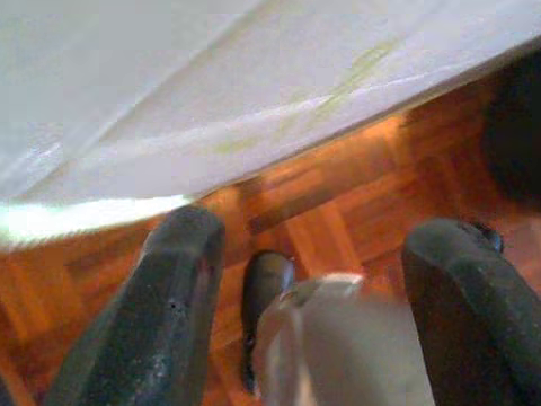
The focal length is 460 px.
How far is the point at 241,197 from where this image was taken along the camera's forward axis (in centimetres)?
66.5

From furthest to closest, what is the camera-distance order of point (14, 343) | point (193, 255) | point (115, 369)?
point (14, 343)
point (193, 255)
point (115, 369)

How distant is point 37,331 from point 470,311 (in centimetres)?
67.6

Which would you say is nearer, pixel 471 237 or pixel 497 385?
pixel 497 385

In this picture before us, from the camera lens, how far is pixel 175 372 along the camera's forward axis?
0.06m

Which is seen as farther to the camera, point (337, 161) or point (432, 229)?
point (337, 161)

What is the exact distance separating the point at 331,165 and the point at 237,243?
177 millimetres

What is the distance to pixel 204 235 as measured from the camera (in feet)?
0.29

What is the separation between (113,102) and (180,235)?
0.04 meters

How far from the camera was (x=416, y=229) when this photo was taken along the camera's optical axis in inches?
3.83

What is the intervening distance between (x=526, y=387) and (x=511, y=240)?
717 millimetres

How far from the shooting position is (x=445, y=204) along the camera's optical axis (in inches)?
26.56

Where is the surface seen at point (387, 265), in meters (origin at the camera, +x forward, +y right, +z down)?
(0.679, 0.174, 0.093)

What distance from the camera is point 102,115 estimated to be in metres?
0.12

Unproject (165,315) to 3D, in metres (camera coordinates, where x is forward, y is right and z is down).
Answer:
(0.065, -0.015, 0.016)

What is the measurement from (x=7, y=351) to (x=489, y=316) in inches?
27.62

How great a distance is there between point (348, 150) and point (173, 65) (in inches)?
22.58

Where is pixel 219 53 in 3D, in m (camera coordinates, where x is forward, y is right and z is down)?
(0.108, -0.012, -0.035)

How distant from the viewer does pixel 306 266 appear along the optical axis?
67.2 centimetres

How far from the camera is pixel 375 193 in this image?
26.30 inches

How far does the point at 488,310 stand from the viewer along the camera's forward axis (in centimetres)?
6.7

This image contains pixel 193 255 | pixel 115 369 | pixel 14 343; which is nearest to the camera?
pixel 115 369

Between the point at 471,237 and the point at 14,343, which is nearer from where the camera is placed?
the point at 471,237
